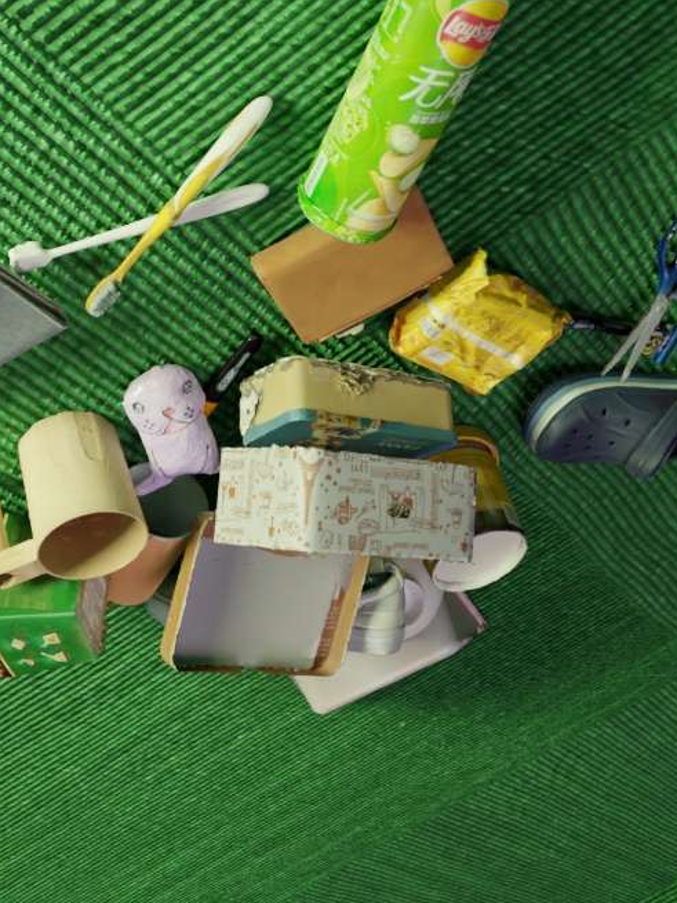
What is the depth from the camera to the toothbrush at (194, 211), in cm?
85.1
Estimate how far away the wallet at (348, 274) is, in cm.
93.6
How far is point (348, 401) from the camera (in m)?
0.99
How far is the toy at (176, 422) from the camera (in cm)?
98.4
